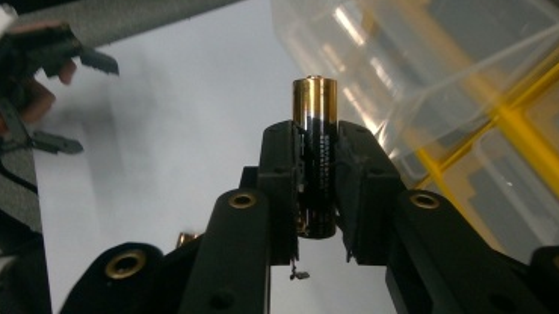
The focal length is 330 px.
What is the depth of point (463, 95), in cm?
12.8
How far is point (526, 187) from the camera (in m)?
0.184
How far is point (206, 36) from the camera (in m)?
0.500
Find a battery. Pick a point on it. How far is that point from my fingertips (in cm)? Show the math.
Where the fingertips would meet: pixel (307, 151), depth ~ 11.2 cm
Battery: pixel (315, 89), depth ~ 9.7 cm
Forward = object depth - fingertip depth = 9.7 - 11.2 = -1.5 cm
Right of the fingertips ~ 0.1 cm
Down from the fingertips ~ -1.9 cm
Distance = sqrt(forward**2 + right**2 + down**2) = sqrt((-1.5)**2 + 0.1**2 + (-1.9)**2) = 2.4 cm
